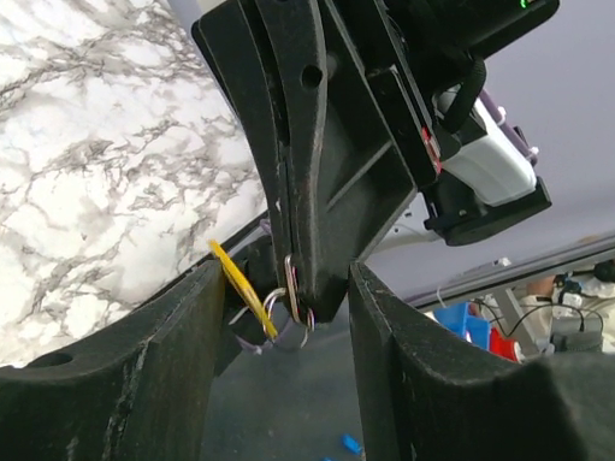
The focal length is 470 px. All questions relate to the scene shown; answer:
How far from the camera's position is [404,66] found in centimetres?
19.1

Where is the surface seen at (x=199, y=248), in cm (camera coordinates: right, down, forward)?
(-16.5, 2.7, 71.8)

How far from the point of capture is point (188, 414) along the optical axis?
108 millimetres

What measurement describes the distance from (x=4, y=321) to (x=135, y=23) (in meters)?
0.534

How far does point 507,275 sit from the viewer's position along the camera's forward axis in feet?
2.720

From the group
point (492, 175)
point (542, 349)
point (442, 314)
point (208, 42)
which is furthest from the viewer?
point (442, 314)

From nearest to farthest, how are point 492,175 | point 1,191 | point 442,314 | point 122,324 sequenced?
point 122,324
point 492,175
point 1,191
point 442,314

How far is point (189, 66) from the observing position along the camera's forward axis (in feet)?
2.792

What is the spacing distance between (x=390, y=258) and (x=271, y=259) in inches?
14.70

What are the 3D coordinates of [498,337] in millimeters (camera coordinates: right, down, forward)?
(619, 346, 1535)

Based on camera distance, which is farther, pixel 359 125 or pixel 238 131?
pixel 238 131

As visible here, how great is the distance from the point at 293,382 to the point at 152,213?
0.353 meters

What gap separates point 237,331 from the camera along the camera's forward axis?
0.711 metres

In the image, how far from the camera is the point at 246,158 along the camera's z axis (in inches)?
34.94

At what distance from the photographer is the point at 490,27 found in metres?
0.230

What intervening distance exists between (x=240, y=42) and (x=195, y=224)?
22.72 inches

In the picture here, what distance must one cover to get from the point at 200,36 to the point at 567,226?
765 mm

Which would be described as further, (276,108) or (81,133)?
(81,133)

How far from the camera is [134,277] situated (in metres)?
0.611

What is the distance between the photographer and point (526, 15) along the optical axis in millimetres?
228

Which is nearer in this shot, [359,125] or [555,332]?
[359,125]

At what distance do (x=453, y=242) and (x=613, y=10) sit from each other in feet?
1.390

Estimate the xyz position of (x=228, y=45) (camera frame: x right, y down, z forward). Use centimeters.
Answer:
(-3.0, -7.0, 17.6)
